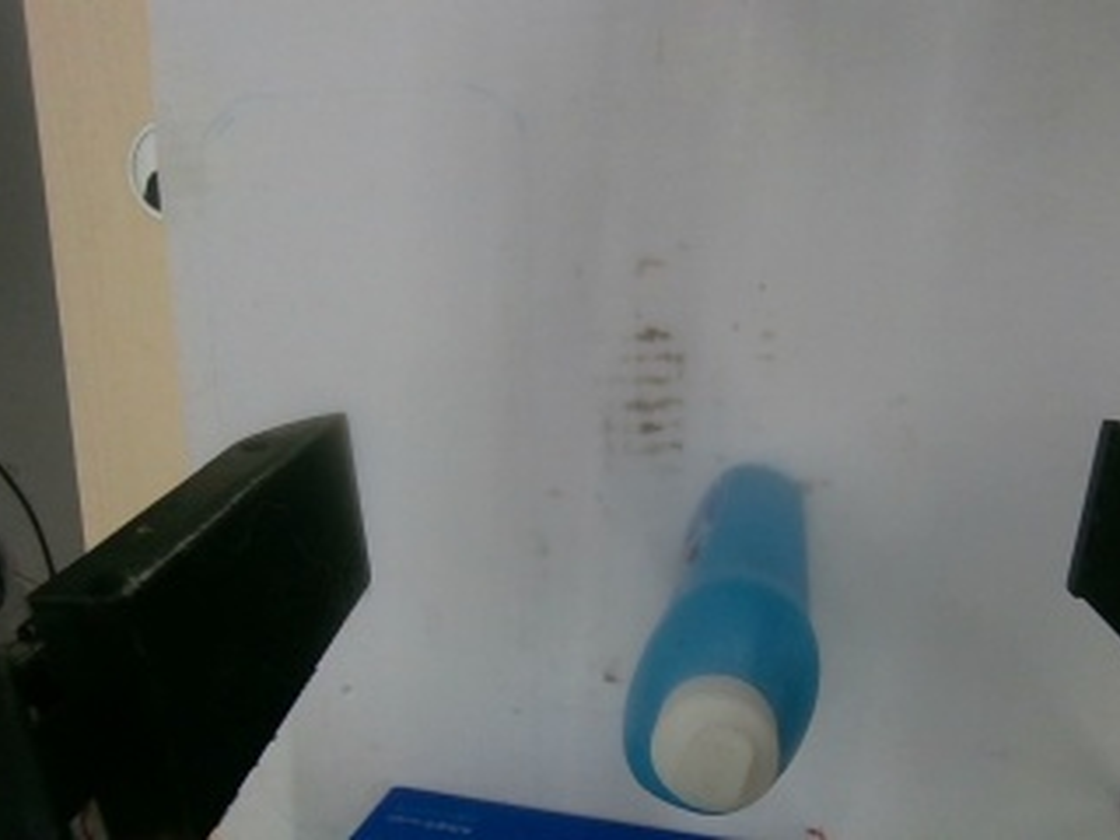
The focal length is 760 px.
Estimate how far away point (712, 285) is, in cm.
35.8
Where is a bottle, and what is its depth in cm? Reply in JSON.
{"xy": [729, 670], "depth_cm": 20.3}
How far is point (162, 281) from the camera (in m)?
0.419
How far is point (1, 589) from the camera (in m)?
1.306
